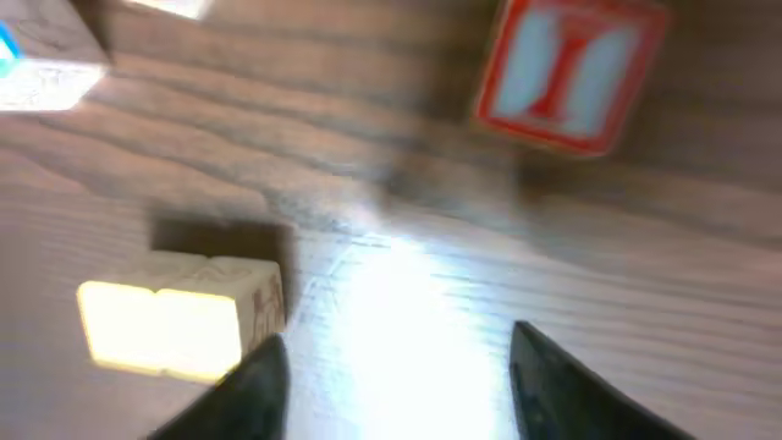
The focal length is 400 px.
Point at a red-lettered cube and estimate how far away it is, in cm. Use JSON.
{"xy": [568, 73], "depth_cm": 8.2}
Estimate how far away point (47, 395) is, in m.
0.201
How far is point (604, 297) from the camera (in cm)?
12.3
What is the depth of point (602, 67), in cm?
8.0
